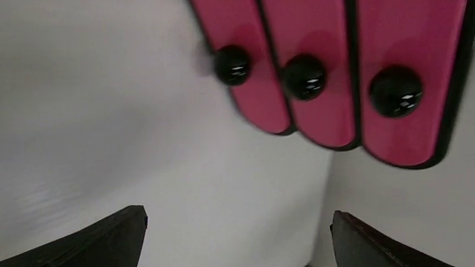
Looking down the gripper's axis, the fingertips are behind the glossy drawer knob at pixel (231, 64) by 135mm.
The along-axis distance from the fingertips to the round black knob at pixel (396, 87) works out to 81mm.
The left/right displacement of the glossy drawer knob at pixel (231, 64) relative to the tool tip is 9mm to the left.
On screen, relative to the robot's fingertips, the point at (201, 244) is lower.
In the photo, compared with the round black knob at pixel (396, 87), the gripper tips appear lower.
